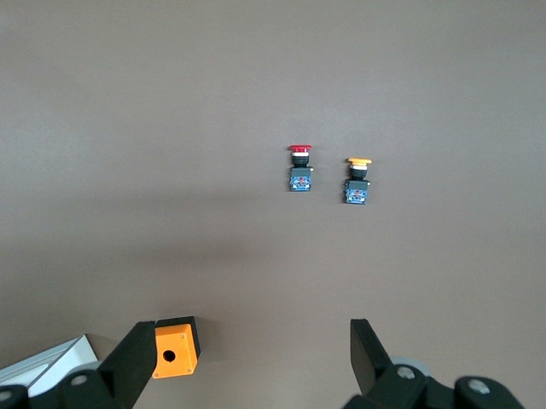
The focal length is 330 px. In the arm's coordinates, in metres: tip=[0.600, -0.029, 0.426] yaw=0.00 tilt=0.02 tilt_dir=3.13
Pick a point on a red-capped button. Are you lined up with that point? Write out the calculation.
Red-capped button: pixel (299, 167)
Going straight down, the gripper lands at: (272, 211)
Error right in the image ≈ 0.047 m
Error up in the image ≈ 0.077 m
Image right, in the arm's axes = (cos(yaw), sin(yaw)) = (cos(0.00), sin(0.00)) = (1.000, 0.000)
Image up, in the arm's axes = (-sin(yaw), cos(yaw)) = (0.000, 1.000)
Move = error right · image right + error up · image up = 0.047 · (1.000, 0.000) + 0.077 · (0.000, 1.000) = (0.047, 0.077) m
Goal = tip + move = (0.600, -0.029) + (0.047, 0.077) = (0.647, 0.048) m
Distance to move = √(0.047² + 0.077²) = 0.090 m
Lined up (within 0.02 m)? 0.090 ≥ 0.02, so no
